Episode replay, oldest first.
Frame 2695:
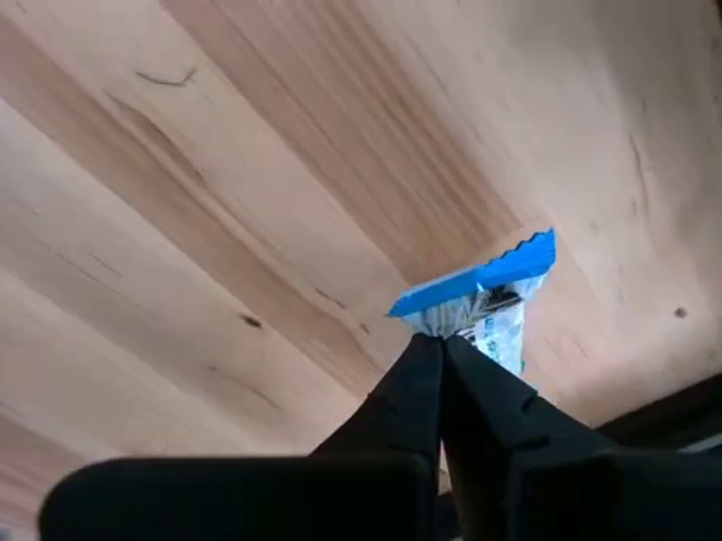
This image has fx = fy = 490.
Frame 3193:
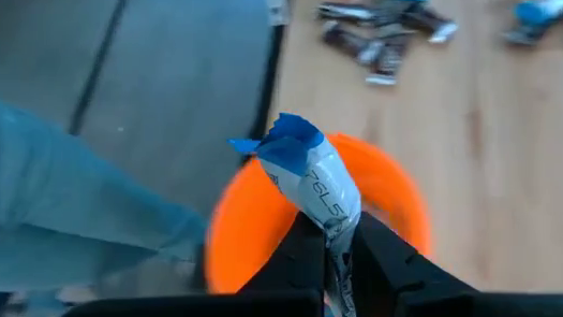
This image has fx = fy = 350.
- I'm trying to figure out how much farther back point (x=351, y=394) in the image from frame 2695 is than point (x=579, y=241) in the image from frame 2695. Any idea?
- 3.8 centimetres
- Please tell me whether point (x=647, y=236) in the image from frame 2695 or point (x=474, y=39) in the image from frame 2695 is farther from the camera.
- point (x=647, y=236) in the image from frame 2695
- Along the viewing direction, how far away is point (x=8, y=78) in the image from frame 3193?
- 211.7 centimetres
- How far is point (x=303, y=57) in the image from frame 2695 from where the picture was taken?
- 10.9 centimetres
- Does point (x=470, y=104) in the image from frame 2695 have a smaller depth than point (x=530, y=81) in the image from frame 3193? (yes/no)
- yes
